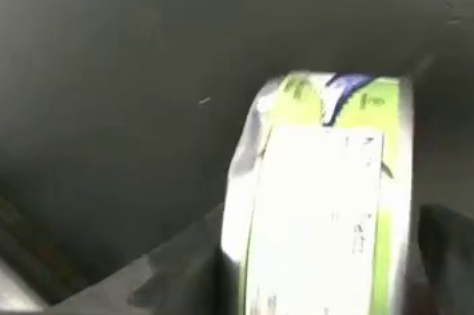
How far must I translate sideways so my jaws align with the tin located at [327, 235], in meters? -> 0.004 meters left
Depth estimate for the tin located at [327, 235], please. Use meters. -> 0.073 meters
